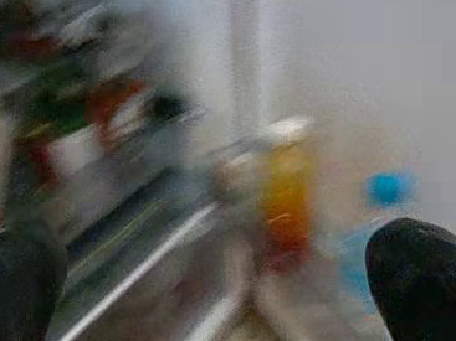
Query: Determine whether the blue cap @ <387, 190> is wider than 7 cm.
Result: nope
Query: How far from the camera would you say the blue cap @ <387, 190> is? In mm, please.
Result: 398 mm
